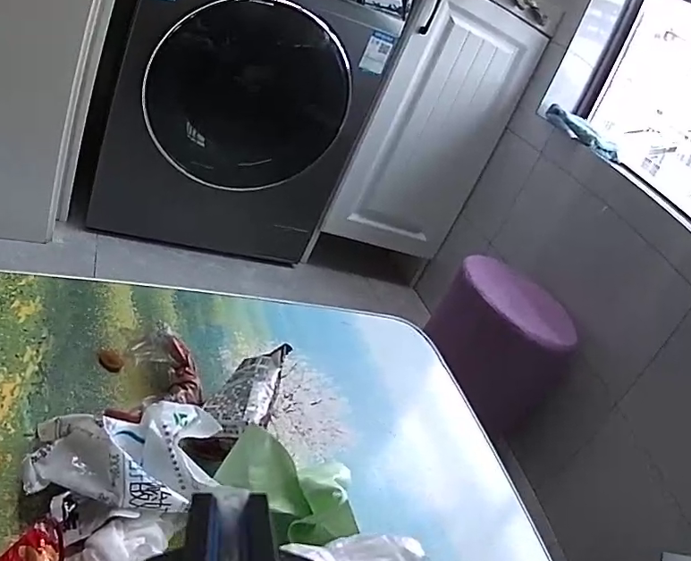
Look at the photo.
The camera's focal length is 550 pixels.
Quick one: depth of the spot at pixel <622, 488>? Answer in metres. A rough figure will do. 0.99 m
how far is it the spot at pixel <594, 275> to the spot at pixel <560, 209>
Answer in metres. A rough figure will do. 0.21 m
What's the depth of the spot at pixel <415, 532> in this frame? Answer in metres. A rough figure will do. 0.33 m
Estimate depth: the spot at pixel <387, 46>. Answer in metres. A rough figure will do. 1.24 m
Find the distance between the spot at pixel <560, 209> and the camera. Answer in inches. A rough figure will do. 52 in
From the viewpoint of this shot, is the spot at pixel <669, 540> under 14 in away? no
